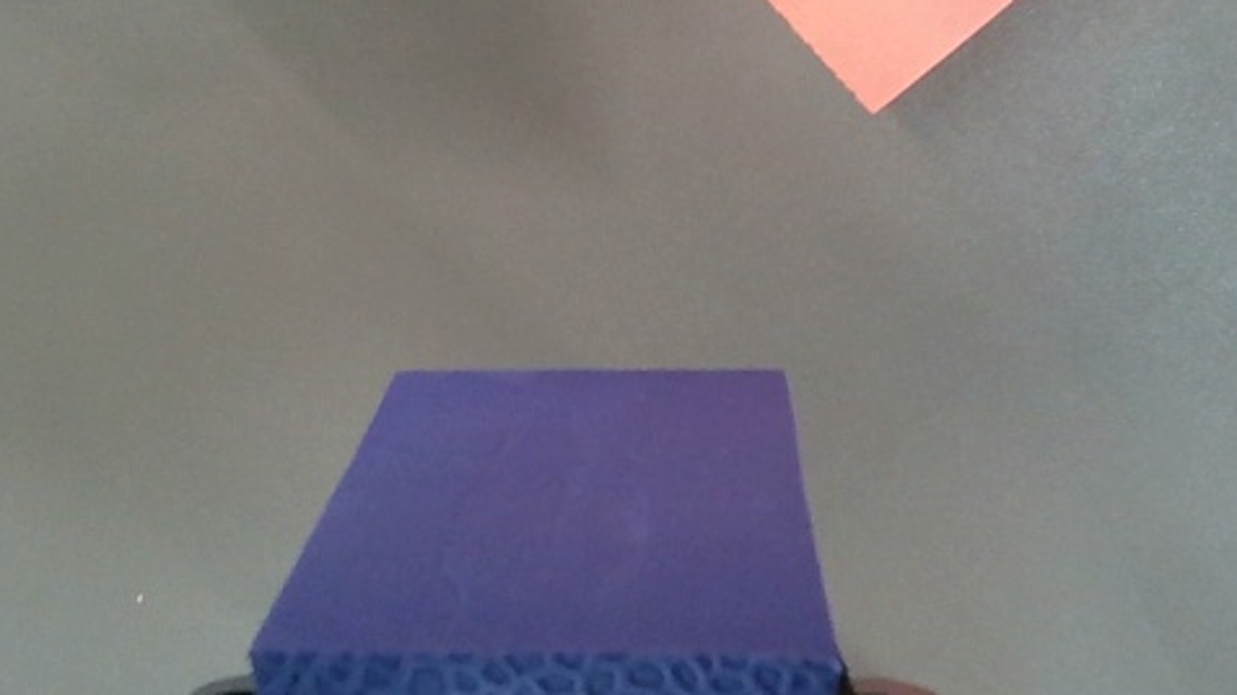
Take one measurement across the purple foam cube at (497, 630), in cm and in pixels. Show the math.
True size ≈ 5.8 cm
Edge pixels: (263, 630), (831, 630)
Size in the image = 831 − 263 = 568 px
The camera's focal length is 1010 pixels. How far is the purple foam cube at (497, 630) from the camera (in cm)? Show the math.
Depth = focal length × true size / size in the image = 1010 × 5.8 / 568 = 10.3 cm
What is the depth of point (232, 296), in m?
0.310
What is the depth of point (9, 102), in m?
0.286
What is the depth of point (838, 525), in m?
0.325
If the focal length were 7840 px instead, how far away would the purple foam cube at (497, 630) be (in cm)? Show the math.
Depth = focal length × true size / size in the image = 7840 × 5.8 / 568 = 80.1 cm
